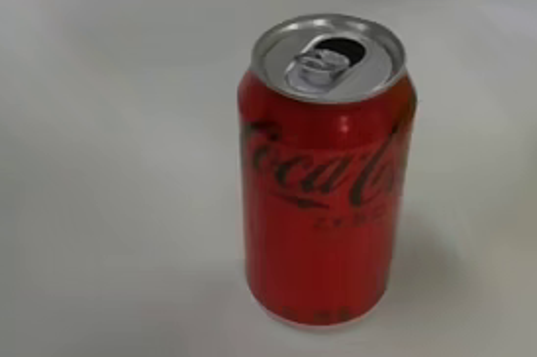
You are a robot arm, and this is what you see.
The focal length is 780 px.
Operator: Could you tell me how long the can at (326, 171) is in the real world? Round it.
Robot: 5 inches.
